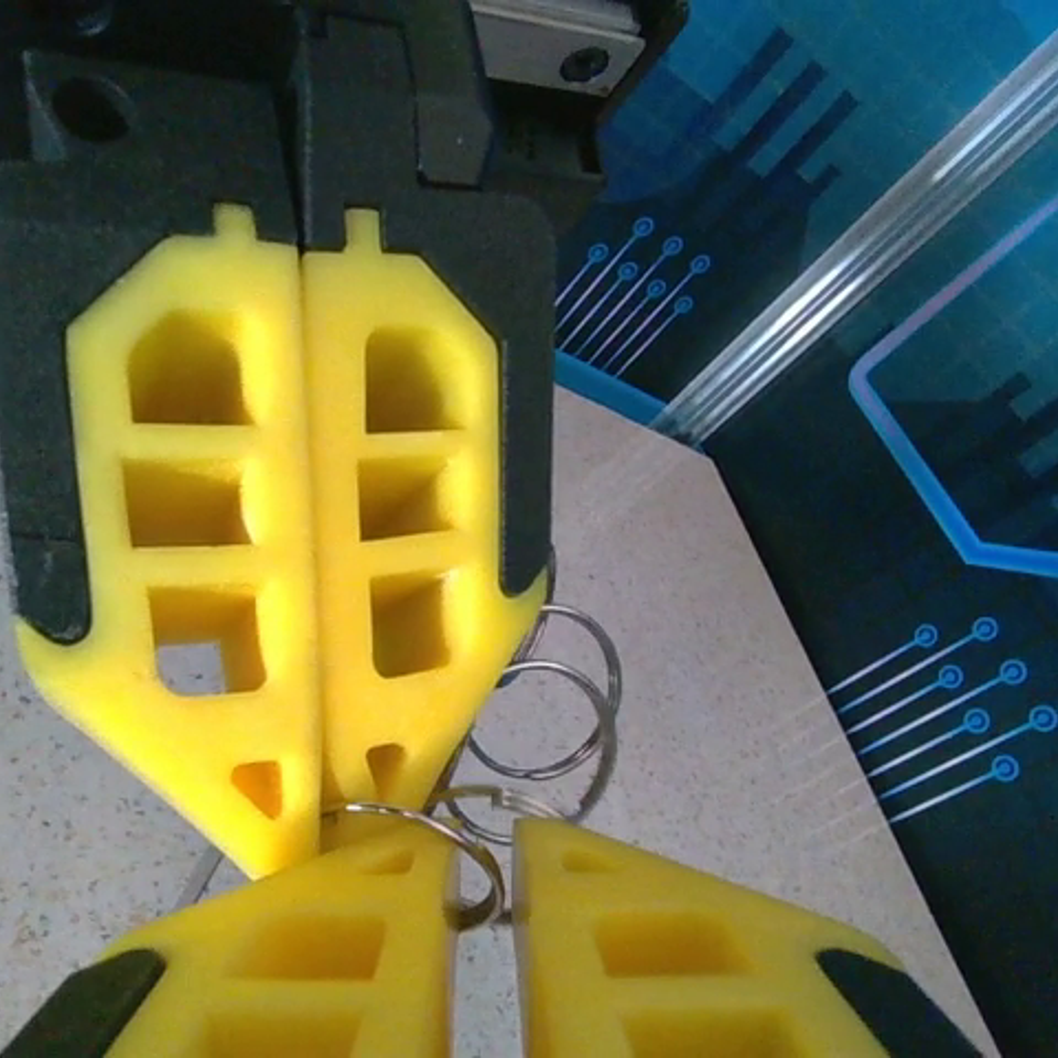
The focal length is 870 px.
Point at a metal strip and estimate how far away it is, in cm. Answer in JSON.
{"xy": [724, 395], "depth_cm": 86.1}
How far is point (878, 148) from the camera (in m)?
0.71
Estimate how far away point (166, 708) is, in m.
0.07
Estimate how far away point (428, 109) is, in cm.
8.0
